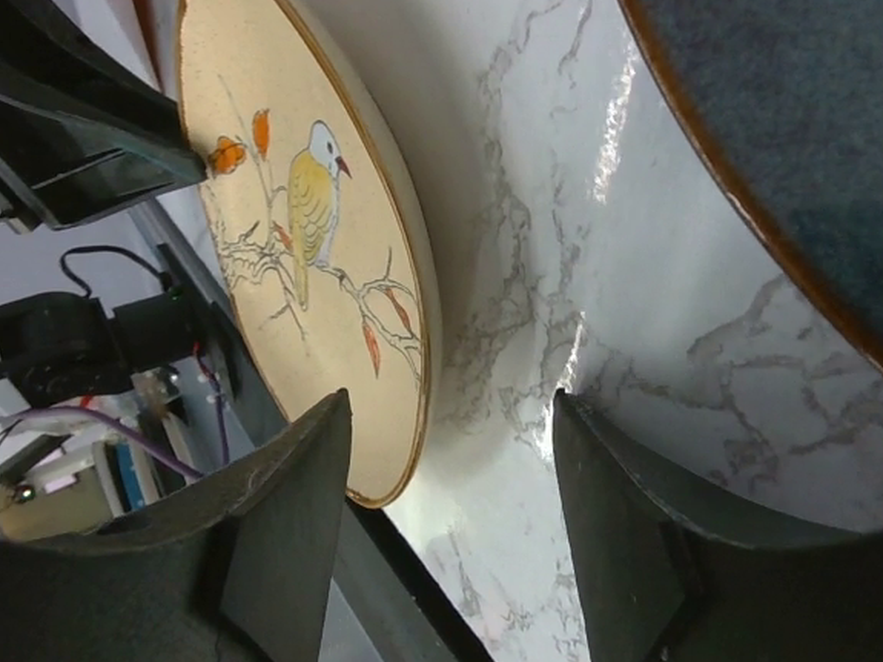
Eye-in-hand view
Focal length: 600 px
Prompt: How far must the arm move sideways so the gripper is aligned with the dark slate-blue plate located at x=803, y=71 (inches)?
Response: 1.6 in to the right.

